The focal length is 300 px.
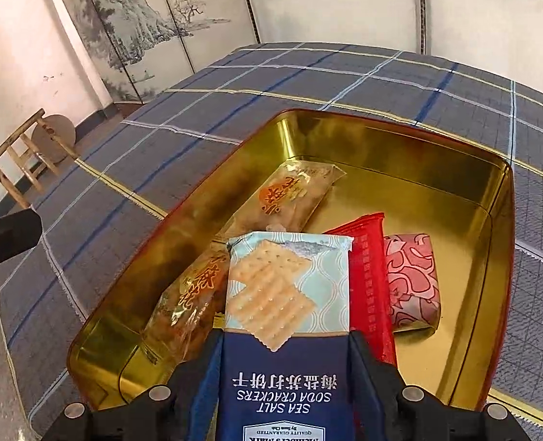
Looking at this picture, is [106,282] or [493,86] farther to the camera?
[493,86]

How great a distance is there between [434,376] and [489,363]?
48 millimetres

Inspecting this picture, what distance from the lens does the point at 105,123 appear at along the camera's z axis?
2560mm

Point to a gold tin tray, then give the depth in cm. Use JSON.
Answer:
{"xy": [429, 144], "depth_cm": 17.9}

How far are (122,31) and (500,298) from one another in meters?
1.70

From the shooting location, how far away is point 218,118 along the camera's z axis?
1.177 feet

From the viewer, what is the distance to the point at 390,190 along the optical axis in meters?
0.21

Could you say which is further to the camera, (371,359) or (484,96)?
(484,96)

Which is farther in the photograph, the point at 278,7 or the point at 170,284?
the point at 278,7

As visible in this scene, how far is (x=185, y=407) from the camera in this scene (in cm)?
6.7

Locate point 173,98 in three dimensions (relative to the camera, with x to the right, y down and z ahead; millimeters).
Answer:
(-170, -217, 471)

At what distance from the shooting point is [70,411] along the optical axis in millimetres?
57

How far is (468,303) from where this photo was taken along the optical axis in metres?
0.14

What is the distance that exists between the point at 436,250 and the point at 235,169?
144mm

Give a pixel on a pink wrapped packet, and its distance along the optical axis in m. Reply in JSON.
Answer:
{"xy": [412, 287], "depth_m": 0.130}

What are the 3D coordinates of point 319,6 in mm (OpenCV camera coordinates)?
(113, -565, 623)

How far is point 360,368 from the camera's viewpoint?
8.7 cm

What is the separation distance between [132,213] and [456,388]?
0.29m

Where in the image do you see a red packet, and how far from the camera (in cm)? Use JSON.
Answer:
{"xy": [368, 270], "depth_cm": 13.6}

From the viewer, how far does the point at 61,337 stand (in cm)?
18.6
